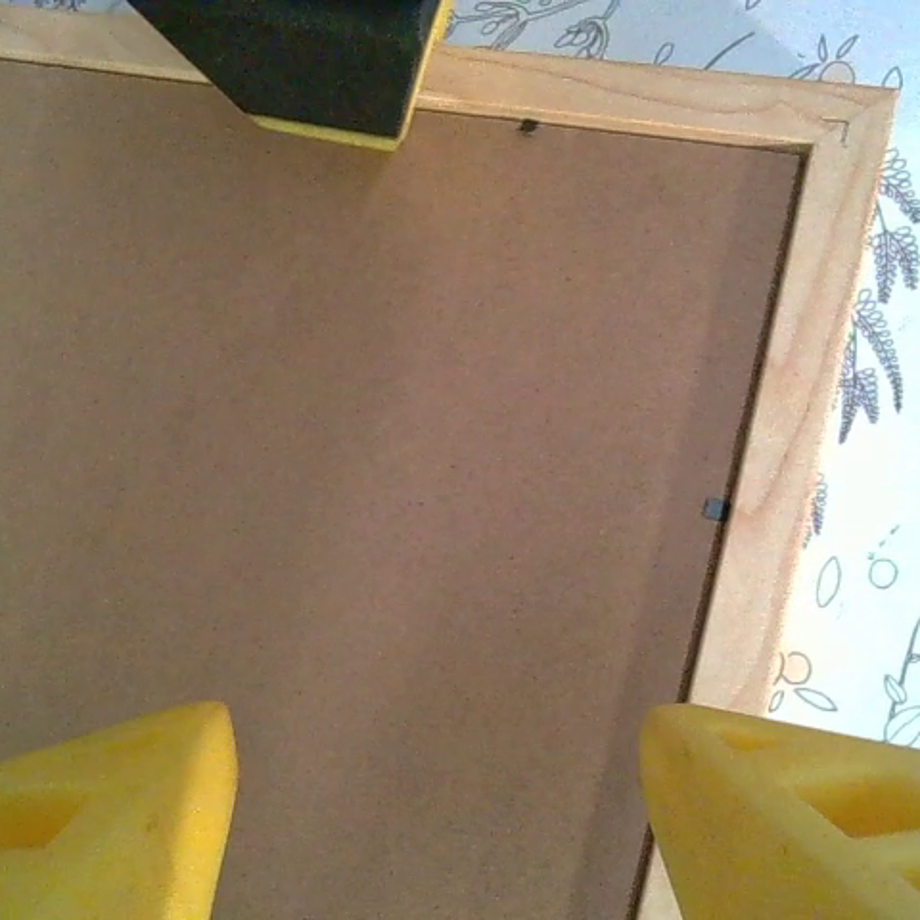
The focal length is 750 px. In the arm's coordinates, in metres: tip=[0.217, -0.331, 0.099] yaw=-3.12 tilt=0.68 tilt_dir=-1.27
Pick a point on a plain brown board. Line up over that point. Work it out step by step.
Plain brown board: at (338, 441)
Spot straight below the gripper: (539, 679)
Offset right in the image ≈ -0.048 m
Offset up in the image ≈ 0.057 m
Image right, in the arm's axes = (cos(yaw), sin(yaw)) = (cos(-3.12), sin(-3.12)) = (-1.000, -0.022)
Image up, in the arm's axes = (-sin(yaw), cos(yaw)) = (0.022, -1.000)
Move = offset right × image right + offset up × image up = -0.048 × (-1.000, -0.022) + 0.057 × (0.022, -1.000) = (0.049, -0.056) m
Target = tip + move = (0.217, -0.331) + (0.049, -0.056) = (0.266, -0.387) m
Length of the move = √(0.049² + (-0.056)²) = 0.074 m
Already lined up (within 0.02 m)? 0.074 ≥ 0.02, so no
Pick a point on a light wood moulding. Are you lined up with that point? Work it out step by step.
Light wood moulding: at (836, 125)
Spot straight below the gripper: (539, 679)
Offset right in the image ≈ 0.074 m
Offset up in the image ≈ 0.122 m
Image right, in the arm's axes = (cos(yaw), sin(yaw)) = (cos(-3.12), sin(-3.12)) = (-1.000, -0.022)
Image up, in the arm's axes = (-sin(yaw), cos(yaw)) = (0.022, -1.000)
Move = offset right × image right + offset up × image up = 0.074 × (-1.000, -0.022) + 0.122 × (0.022, -1.000) = (-0.071, -0.124) m
Target = tip + move = (0.217, -0.331) + (-0.071, -0.124) = (0.146, -0.455) m
Length of the move = √((-0.071)² + (-0.124)²) = 0.143 m
Lined up (within 0.02 m)? 0.143 ≥ 0.02, so no
